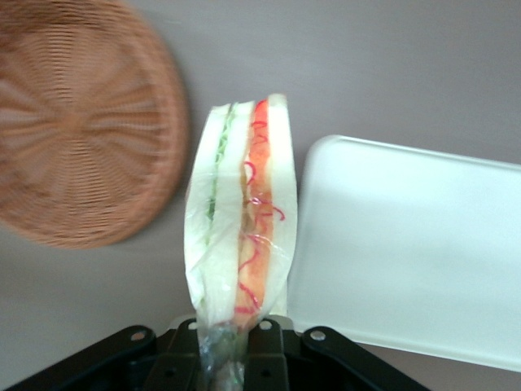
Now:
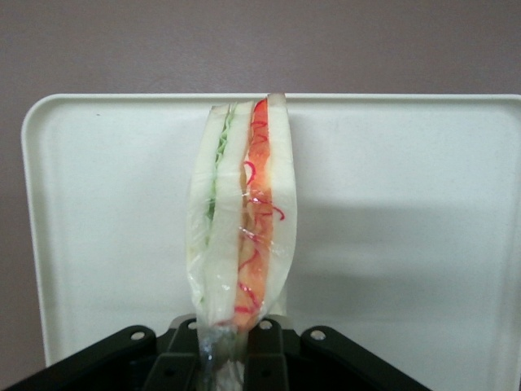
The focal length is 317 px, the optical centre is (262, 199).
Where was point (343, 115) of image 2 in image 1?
[508, 174]
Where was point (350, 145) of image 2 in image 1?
[506, 192]
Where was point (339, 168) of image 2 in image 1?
[495, 204]
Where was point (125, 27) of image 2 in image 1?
[386, 97]
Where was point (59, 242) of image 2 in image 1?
[304, 222]
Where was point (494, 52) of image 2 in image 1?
out of view
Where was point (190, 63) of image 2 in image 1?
[421, 126]
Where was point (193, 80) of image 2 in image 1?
[420, 137]
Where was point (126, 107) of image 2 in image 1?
[373, 147]
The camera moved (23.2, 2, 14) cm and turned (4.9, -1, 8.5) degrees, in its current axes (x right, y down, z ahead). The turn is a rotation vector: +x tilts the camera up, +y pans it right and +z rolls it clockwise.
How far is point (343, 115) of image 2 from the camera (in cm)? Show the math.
Same point in image 1: (508, 174)
Lens distortion: small
With the camera's turn undone = (508, 174) rotated by (-4.9, 1, -8.5) degrees = (510, 164)
Parallax in x = 510 - 343 = 167 px
Pixels from centre = 510 - 262 = 248 px
Depth = (focal length · move right - pixels from centre · move ahead) / parallax = (317 · 23.2 - 248 · 14) / 167 = (7354.4 - 3472) / 167 = 3882.4 / 167 = 23.2 cm
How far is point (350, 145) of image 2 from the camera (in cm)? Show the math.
Same point in image 1: (506, 192)
Lens distortion: small
With the camera's turn undone = (506, 192) rotated by (-4.9, 1, -8.5) degrees = (512, 182)
Parallax in x = 512 - 350 = 162 px
Pixels from centre = 512 - 262 = 250 px
Depth = (focal length · move right - pixels from centre · move ahead) / parallax = (317 · 23.2 - 250 · 14) / 162 = (7354.4 - 3500) / 162 = 3854.4 / 162 = 23.8 cm
